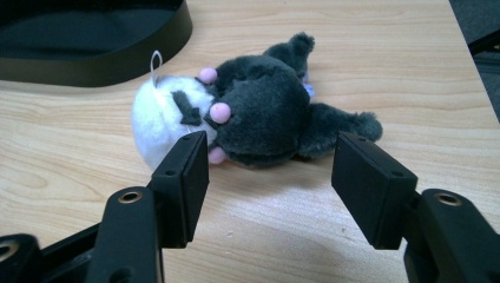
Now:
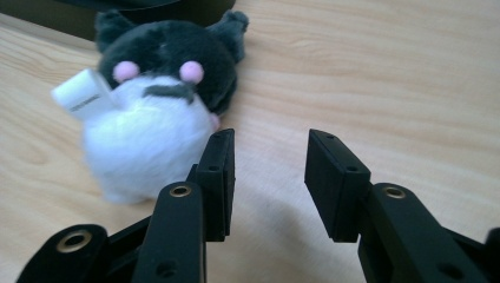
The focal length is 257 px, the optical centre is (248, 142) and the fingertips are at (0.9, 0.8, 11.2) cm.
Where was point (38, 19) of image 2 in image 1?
[31, 78]
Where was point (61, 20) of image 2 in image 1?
[49, 75]
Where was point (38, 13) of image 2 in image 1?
[30, 73]
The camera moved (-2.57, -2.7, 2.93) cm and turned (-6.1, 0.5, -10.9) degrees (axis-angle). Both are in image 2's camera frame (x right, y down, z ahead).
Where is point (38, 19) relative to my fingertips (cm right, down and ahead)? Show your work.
Match in image 1: (31, 78)
Lens distortion: small
With the camera's turn undone = (31, 78) rotated by (6.1, -0.5, 10.9) degrees = (37, 5)
Shift in y = 5 - 19 = -14 px
Pixels from centre = 5 - 142 = -137 px
Depth = (focal length * move down - pixels from centre * move ahead) / shift = (257 * (-2.7) - (-137) * 2.93) / (-14) = (-693.9 - (-401.41)) / (-14) = -292.49 / (-14) = 20.9 cm
Right of the camera ≈ -17.3 cm
Down from the camera ≈ -10.1 cm
From the fingertips = (right, down, depth) - fingertips = (-17.3, -10.1, 20.9) - (0.9, 0.8, 11.2) = (-18.2, -10.9, 9.7) cm
Would closing now pinch that exact spot? no
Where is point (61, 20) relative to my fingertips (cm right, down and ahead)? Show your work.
Match in image 1: (49, 75)
Lens distortion: small
With the camera's turn undone = (49, 75) rotated by (6.1, -0.5, 10.9) degrees = (57, 5)
Shift in y = 5 - 20 = -15 px
Pixels from centre = 5 - 142 = -137 px
Depth = (focal length * move down - pixels from centre * move ahead) / shift = (257 * (-2.7) - (-137) * 2.93) / (-15) = (-693.9 - (-401.41)) / (-15) = -292.49 / (-15) = 19.5 cm
Right of the camera ≈ -14.4 cm
Down from the camera ≈ -9.4 cm
From the fingertips = (right, down, depth) - fingertips = (-14.4, -9.4, 19.5) - (0.9, 0.8, 11.2) = (-15.3, -10.2, 8.3) cm
Would closing now pinch that exact spot? no
